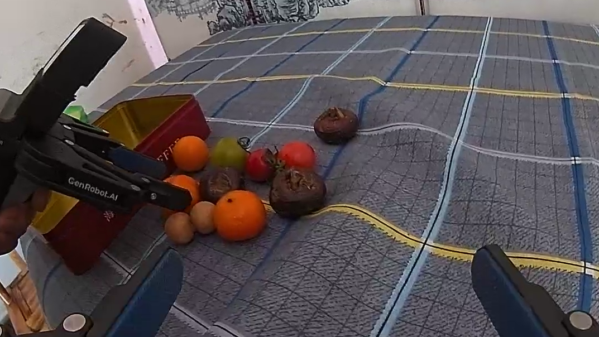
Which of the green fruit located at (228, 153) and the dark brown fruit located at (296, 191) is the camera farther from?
the green fruit

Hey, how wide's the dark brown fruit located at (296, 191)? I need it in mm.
41 mm

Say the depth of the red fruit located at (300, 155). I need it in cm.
27.9 cm

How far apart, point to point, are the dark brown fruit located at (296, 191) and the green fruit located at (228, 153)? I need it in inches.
3.4 in

